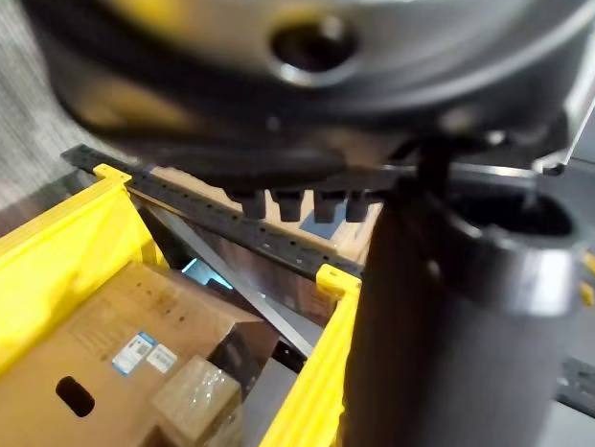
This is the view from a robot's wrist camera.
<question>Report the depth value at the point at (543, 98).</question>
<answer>It's about 4.7 centimetres away.</answer>
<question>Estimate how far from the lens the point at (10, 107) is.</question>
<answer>Approximately 56.9 centimetres.</answer>
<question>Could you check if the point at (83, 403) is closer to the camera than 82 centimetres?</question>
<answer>Yes</answer>
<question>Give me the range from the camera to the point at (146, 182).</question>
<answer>The point at (146, 182) sits about 49.7 centimetres away.</answer>
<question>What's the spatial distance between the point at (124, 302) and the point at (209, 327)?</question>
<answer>Just about 16.9 centimetres.</answer>
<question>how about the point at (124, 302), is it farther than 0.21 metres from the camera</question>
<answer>Yes</answer>
